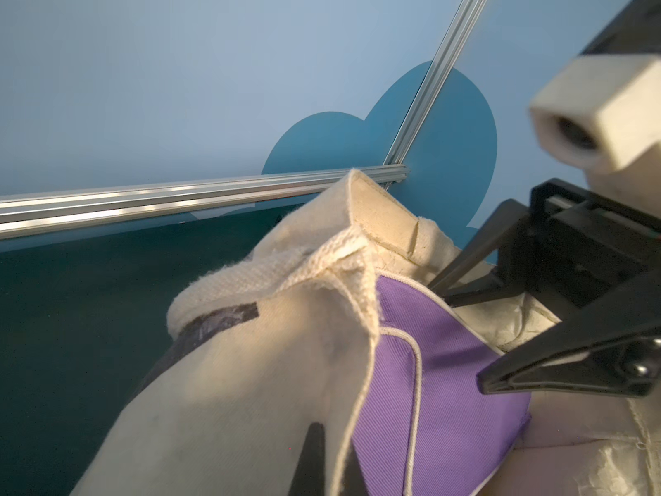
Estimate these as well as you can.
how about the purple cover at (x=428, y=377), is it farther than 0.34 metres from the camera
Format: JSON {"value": false}
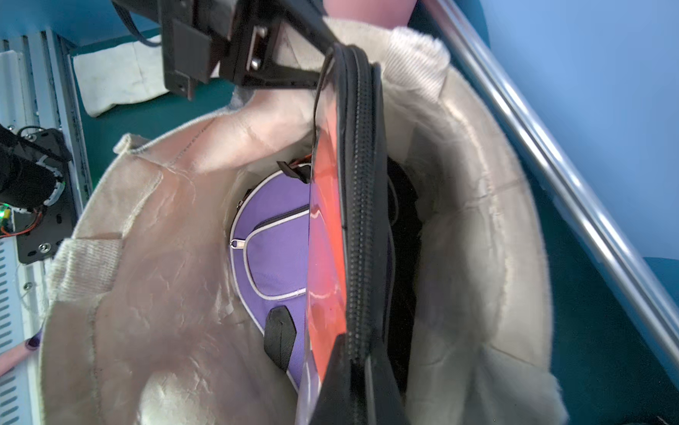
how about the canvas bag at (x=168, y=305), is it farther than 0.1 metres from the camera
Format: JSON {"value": true}
